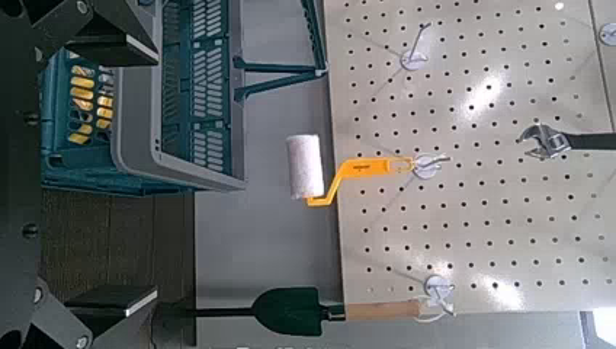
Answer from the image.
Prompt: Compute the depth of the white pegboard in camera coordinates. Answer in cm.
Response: 44.3cm

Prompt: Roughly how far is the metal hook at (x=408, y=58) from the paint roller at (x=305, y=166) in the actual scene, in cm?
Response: 25.7cm

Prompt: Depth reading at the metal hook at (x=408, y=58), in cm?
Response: 49.3cm

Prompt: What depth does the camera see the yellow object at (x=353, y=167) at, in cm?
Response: 40.5cm

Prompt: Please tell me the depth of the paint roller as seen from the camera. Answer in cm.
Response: 39.2cm

